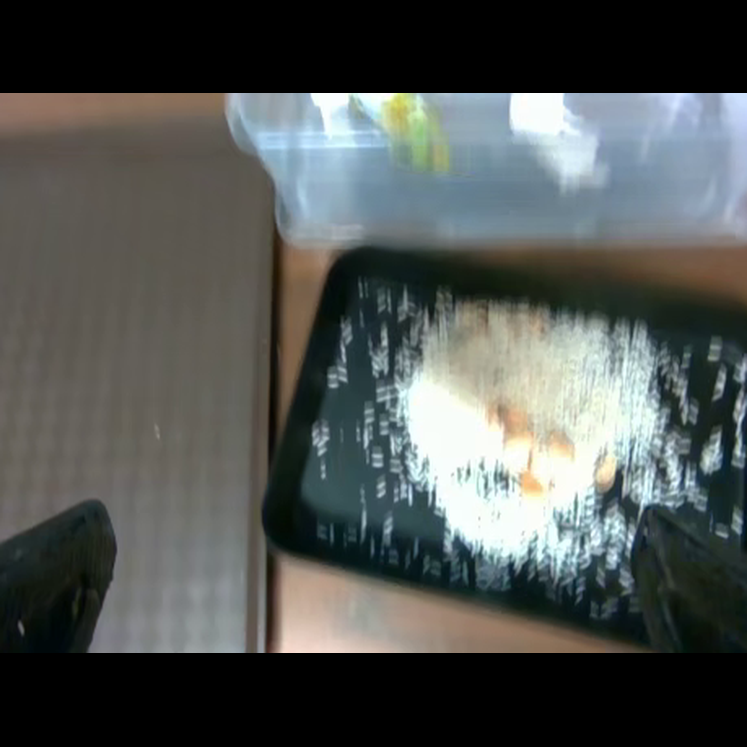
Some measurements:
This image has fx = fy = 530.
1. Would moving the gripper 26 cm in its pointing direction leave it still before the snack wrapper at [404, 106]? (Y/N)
Y.
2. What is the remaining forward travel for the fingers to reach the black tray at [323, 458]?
19.5 cm.
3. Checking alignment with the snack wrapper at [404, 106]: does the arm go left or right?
Right.
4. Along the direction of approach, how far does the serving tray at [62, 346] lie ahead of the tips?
25.5 cm.
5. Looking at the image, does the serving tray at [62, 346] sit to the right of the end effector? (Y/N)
N.
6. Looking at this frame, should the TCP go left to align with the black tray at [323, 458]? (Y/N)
Y.
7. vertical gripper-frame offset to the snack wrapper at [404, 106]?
Up by 7.8 cm.
